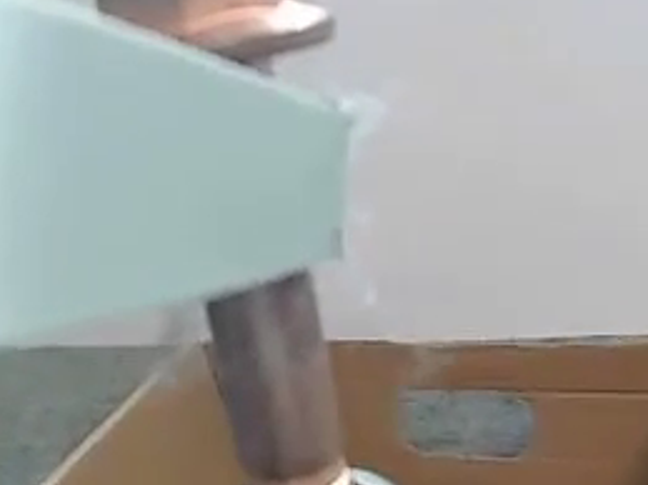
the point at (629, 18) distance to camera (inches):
15.0
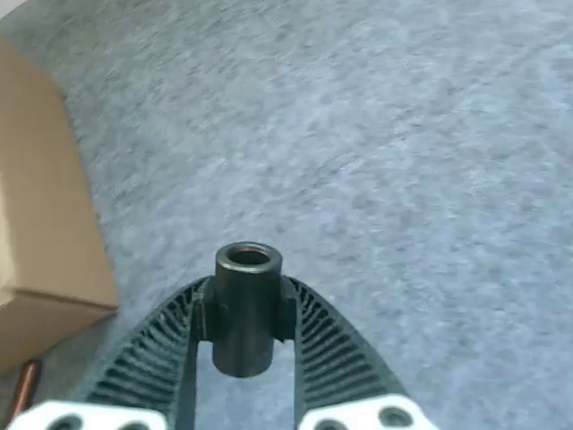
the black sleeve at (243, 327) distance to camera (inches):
4.4
